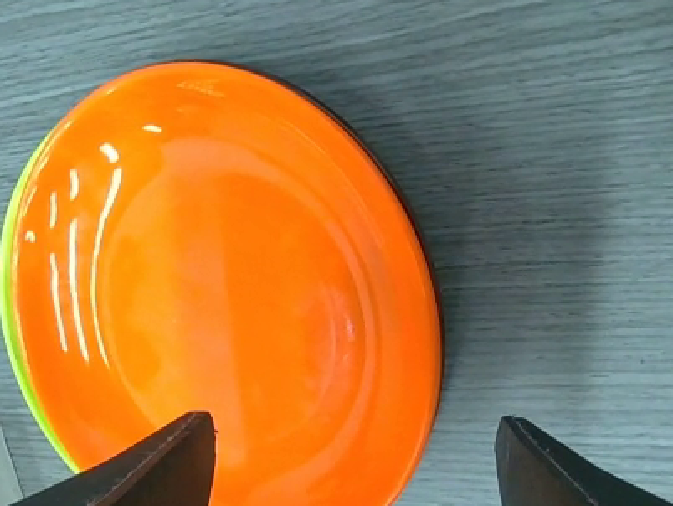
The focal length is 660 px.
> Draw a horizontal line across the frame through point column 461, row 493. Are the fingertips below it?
No
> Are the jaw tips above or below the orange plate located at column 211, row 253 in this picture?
Below
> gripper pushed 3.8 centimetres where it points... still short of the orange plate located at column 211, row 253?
Yes
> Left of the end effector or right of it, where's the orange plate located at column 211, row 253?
Left
